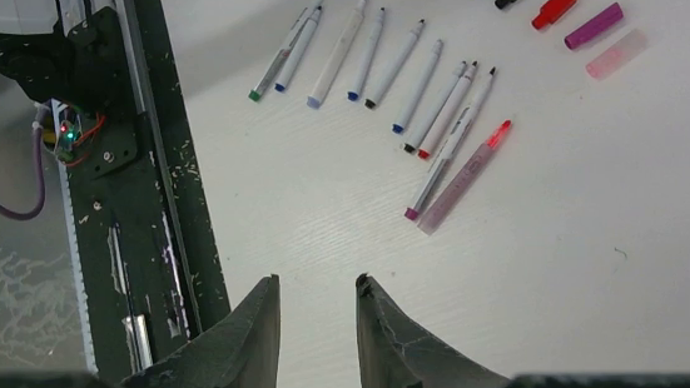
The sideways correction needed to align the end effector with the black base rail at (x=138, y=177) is 187 mm left.
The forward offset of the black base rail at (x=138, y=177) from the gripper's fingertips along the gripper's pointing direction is 275 mm.
